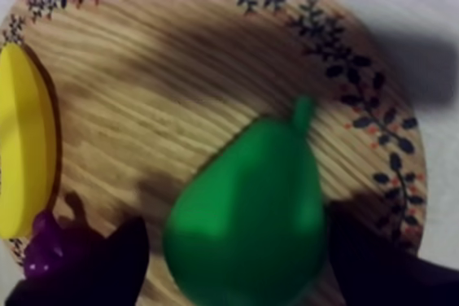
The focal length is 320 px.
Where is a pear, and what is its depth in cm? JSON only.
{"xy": [248, 203], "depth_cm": 11.4}
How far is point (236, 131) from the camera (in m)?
0.15
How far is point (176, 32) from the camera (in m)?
0.15
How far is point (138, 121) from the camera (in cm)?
16.8
